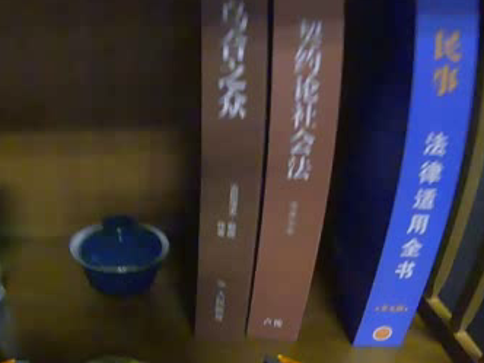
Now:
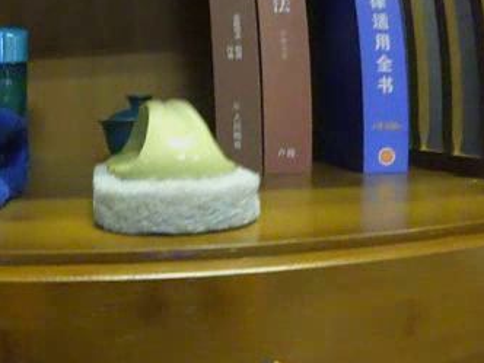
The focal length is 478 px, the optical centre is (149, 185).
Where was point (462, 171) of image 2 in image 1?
[457, 362]
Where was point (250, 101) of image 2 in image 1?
[238, 277]
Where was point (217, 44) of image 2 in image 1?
[206, 216]
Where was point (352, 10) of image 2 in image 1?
[392, 172]
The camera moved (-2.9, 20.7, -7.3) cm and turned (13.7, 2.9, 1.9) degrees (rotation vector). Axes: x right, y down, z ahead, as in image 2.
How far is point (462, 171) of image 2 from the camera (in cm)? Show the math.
Match in image 1: (457, 362)
Lens distortion: too large to triangulate
Depth by eye ≈ 30.7 cm
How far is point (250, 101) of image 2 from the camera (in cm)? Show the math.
Match in image 1: (238, 277)
Lens distortion: too large to triangulate
Depth by eye ≈ 34.5 cm
